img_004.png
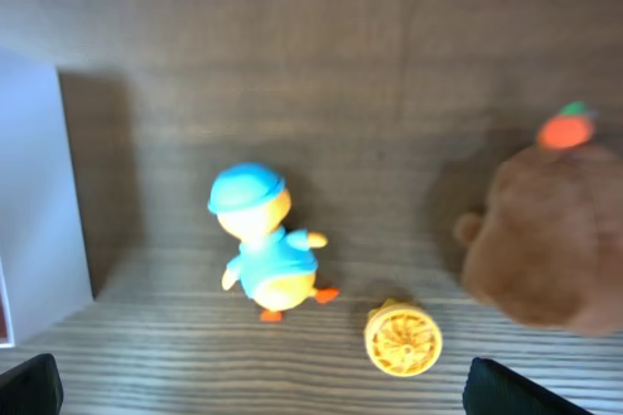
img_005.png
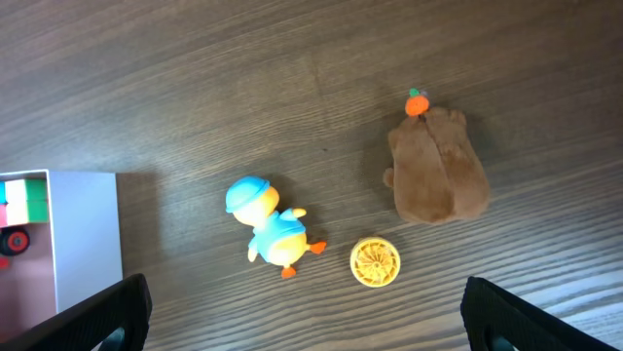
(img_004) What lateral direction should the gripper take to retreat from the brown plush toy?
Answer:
Left.
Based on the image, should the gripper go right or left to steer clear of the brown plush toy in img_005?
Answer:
Left.
